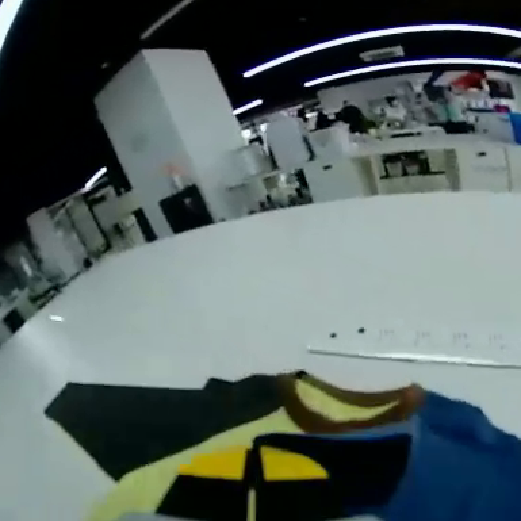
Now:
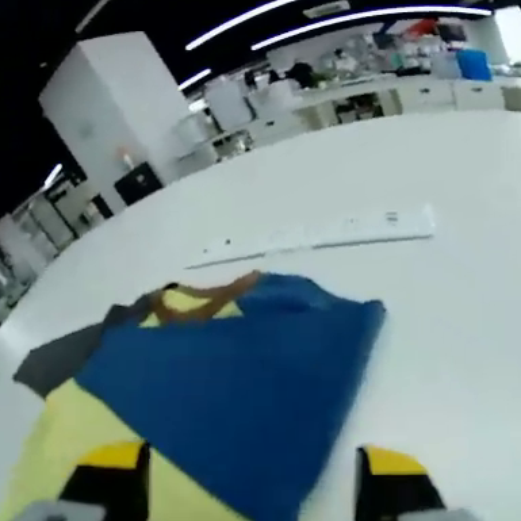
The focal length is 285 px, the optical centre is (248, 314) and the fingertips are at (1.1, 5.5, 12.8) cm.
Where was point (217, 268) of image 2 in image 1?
[352, 363]
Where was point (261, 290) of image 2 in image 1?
[433, 413]
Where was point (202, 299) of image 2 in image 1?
[356, 408]
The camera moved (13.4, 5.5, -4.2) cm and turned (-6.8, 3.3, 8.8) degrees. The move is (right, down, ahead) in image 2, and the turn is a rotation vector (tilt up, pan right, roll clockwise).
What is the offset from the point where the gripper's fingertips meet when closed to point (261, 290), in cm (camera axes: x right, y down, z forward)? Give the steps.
In image 1: (433, 413)
Lens distortion: too large to triangulate
Estimated depth ≈ 24.0 cm
Right of the camera = (x - centre x) × depth / focal length = (261 - 248) × 24.0 / 285 = 1.1 cm
Down from the camera = (y - centre y) × depth / focal length = (290 - 314) × 24.0 / 285 = -2.0 cm
Offset = (right, down, depth) - fingertips = (1.1, -2.0, 24.0) - (1.1, 5.5, 12.8) = (0.0, -7.5, 11.2) cm
Would the fingertips close on that exact spot? no
